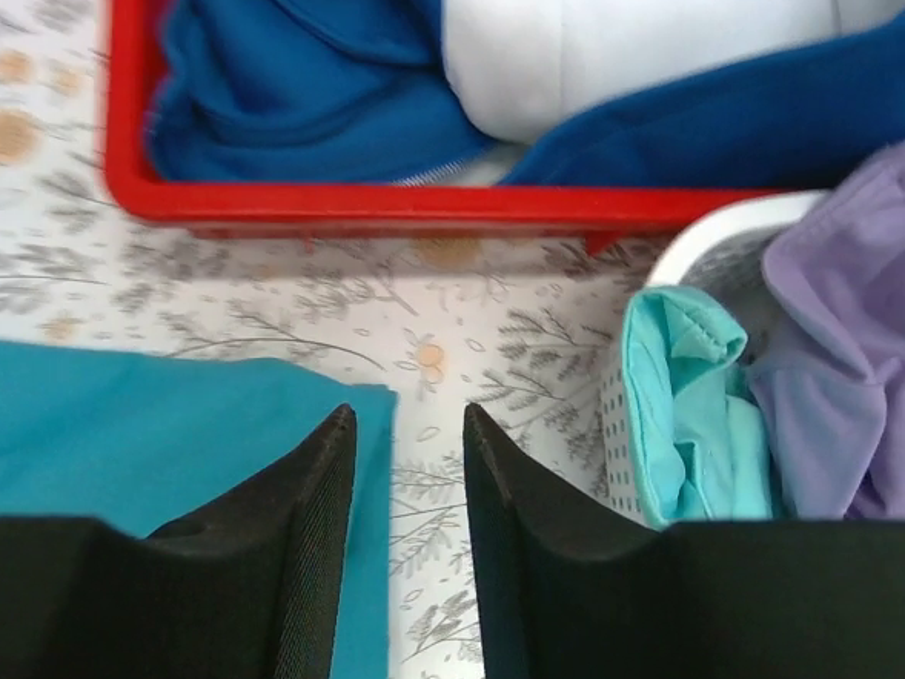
Q: What's the approach-axis offset to the white perforated basket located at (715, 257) from the fingertips (millimetres)? Digits only.
A: 112
Q: Would you say the teal cloth located at (128, 440) is less than 80 millimetres from the gripper's fingertips?
A: No
Q: Sideways move to line up with the white perforated basket, please. I need it in millimetres. Digits only. Count right as positive.
A: +130
